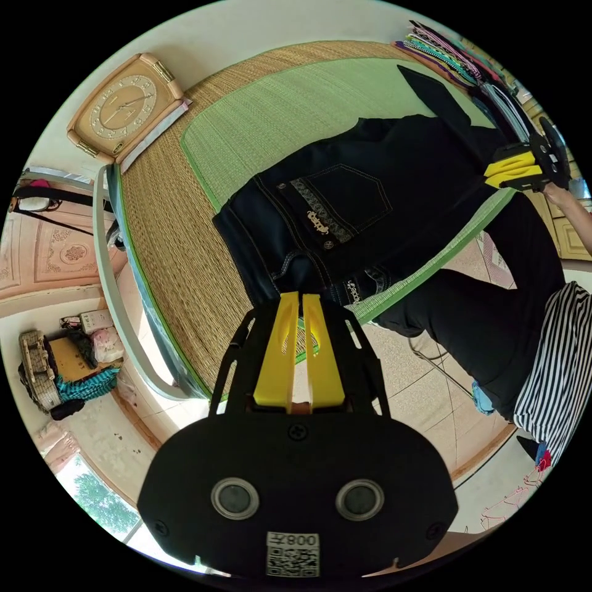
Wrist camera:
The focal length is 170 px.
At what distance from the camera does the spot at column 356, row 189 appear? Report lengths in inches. 10.4 inches.
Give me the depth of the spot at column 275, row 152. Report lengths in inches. 11.5 inches.
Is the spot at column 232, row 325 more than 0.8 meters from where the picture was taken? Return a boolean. False
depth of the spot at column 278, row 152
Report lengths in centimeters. 29.3 centimeters.
